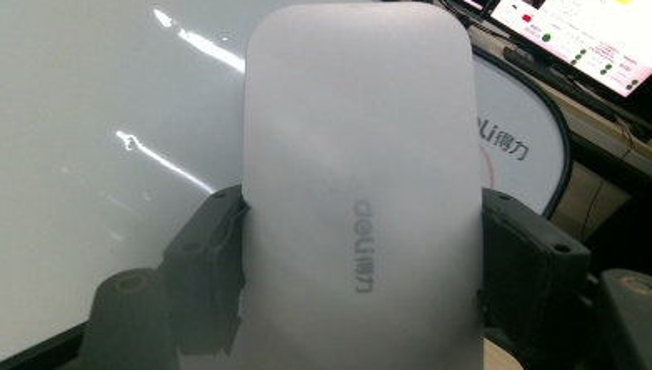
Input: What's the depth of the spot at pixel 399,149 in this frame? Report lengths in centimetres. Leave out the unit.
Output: 9
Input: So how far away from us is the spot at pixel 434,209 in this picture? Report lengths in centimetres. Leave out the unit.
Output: 9
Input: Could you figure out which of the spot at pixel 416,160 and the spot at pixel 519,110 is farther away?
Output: spot at pixel 519,110
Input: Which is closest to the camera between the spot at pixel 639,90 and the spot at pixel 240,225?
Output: spot at pixel 240,225
